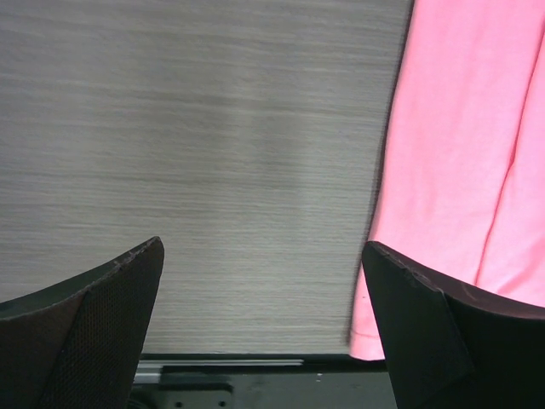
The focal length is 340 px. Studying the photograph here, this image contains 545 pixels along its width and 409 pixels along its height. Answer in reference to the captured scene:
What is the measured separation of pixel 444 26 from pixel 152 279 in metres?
0.296

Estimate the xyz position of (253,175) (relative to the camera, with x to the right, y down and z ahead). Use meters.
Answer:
(-0.017, -0.026, 0.284)

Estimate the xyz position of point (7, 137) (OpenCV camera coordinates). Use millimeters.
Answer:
(-206, -53, 256)

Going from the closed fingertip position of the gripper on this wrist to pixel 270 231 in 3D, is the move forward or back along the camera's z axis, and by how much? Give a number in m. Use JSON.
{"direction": "forward", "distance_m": 0.146}

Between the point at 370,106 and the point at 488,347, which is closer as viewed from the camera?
the point at 488,347

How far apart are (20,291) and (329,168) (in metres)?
0.283

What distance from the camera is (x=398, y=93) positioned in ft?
0.921

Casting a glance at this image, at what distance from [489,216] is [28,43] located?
414mm

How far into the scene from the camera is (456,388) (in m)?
0.078

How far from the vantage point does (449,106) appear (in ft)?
0.942

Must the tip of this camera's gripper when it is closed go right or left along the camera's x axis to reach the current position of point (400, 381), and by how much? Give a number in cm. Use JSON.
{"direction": "right", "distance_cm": 4.5}

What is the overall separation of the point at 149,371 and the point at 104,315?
0.839 feet

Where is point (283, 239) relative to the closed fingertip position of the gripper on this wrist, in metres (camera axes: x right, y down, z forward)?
(0.012, 0.012, 0.148)

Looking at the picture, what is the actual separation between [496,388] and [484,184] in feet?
0.945

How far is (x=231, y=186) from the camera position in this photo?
0.930 ft

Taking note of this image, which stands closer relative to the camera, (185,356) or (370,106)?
(370,106)

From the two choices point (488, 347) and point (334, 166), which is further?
point (334, 166)

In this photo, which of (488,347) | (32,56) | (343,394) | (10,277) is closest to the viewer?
(488,347)

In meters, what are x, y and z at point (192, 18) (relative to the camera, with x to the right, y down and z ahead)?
(-0.062, -0.145, 0.255)

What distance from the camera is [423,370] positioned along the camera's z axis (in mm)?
93

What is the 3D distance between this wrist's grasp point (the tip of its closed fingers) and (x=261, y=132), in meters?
0.151

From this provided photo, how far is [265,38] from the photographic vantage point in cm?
26.4

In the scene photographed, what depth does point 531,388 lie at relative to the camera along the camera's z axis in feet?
0.195

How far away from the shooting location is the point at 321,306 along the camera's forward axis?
1.032 ft

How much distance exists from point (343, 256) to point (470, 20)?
0.227m

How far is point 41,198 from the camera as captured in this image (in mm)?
267

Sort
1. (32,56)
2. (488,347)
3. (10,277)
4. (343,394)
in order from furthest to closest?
(343,394) > (10,277) > (32,56) > (488,347)
